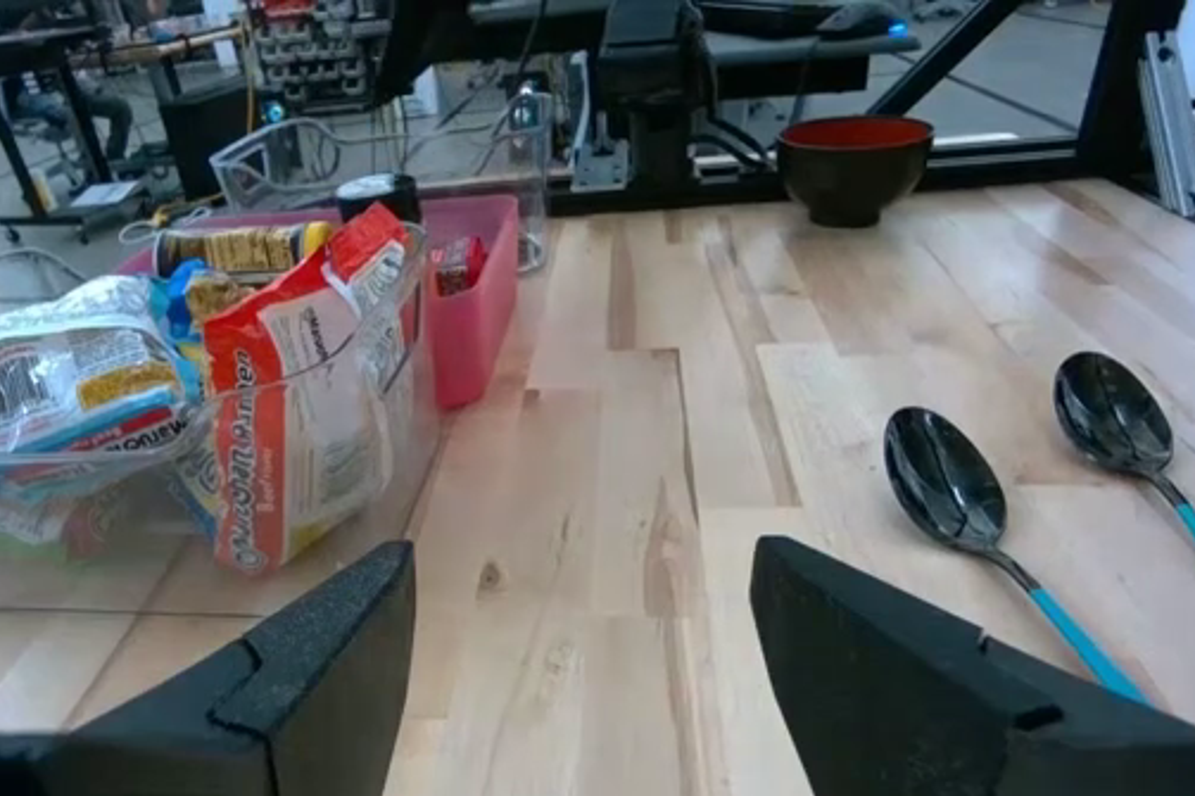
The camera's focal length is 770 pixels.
Tell me how far into the scene the spoon @ (949,495) sits, measured from the camera.
Answer:
29.4 cm
Across, is the red bowl bigger than 8 cm?
Answer:
yes
Not the pixel distance, the real one: how far is the spoon @ (949,495) from the red bowl @ (849,158)?
Answer:
36.0 cm
